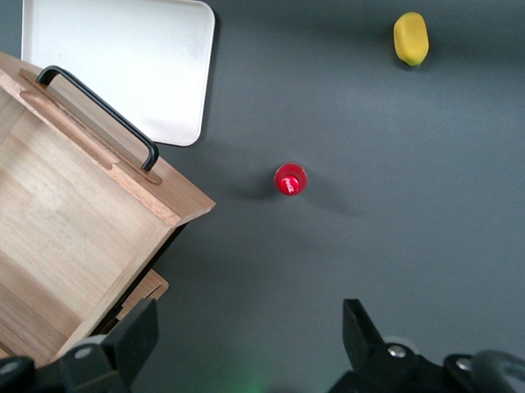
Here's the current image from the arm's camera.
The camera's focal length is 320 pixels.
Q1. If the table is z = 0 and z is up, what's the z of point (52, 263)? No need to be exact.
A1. Its height is 0.22 meters.

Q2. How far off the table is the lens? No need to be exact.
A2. It's 0.62 meters up.

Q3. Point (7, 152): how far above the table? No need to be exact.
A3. Its height is 0.21 meters.

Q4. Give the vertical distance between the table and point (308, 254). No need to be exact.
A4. Its height is 0.00 meters.

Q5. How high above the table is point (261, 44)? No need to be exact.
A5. Its height is 0.00 meters.

